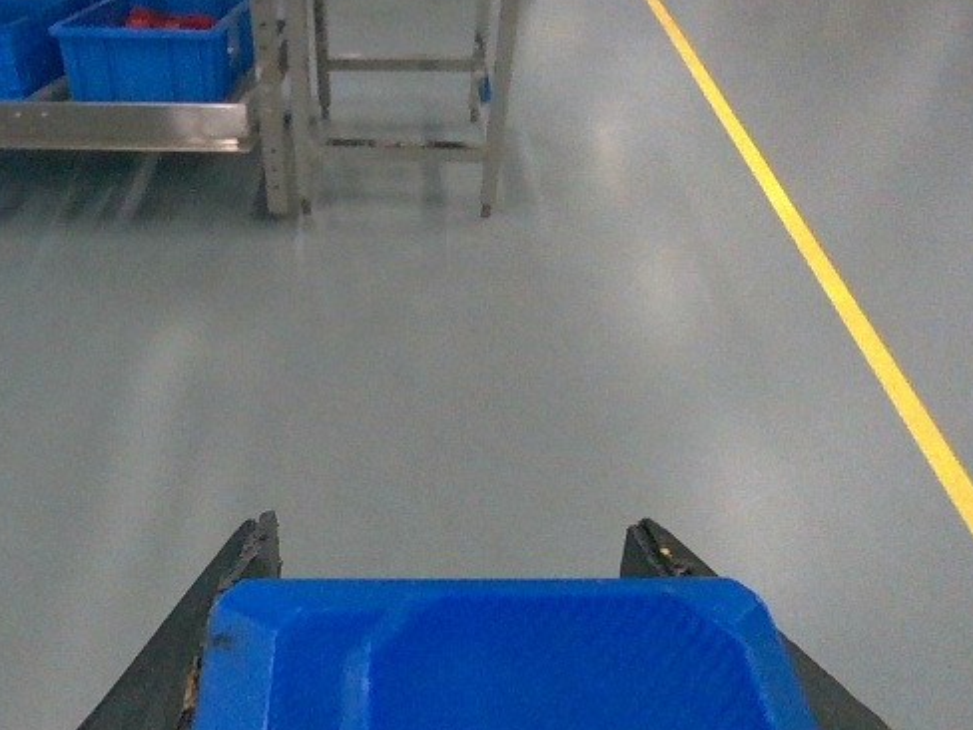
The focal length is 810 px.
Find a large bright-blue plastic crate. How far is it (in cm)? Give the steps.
Location: (595, 707)
Edge pixels: (198, 708), (806, 708)
Apparent size = 806 - 198 = 608 px
Actual size ≈ 4.9 cm
Distance = focal length * actual size / apparent size = 810 * 4.9 / 608 = 6.5 cm
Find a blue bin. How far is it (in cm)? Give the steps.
Location: (116, 62)
Edge pixels: (60, 43), (242, 43)
Apparent size = 242 - 60 = 182 px
Actual size ≈ 38.0 cm
Distance = focal length * actual size / apparent size = 810 * 38.0 / 182 = 169.1 cm
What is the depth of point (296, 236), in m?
2.01
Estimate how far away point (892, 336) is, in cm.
173.3
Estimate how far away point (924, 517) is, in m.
1.37
